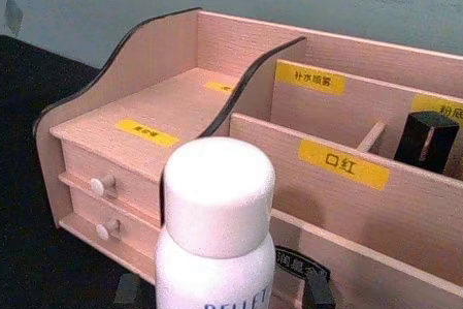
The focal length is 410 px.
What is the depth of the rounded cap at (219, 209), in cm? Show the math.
Actual size ≈ 3.9 cm
Edges: (219, 137), (219, 257)
Size in the image = 257 − 137 = 120 px
Depth = focal length × actual size ÷ size in the image = 410 × 3.9 ÷ 120 = 13.3 cm
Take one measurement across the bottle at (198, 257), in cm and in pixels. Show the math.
Actual size ≈ 4.3 cm
Edges: (156, 257), (274, 257)
Size in the image = 274 − 156 = 118 px
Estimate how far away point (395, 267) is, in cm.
16.7
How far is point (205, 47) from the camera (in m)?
0.384
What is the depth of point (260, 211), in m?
0.125
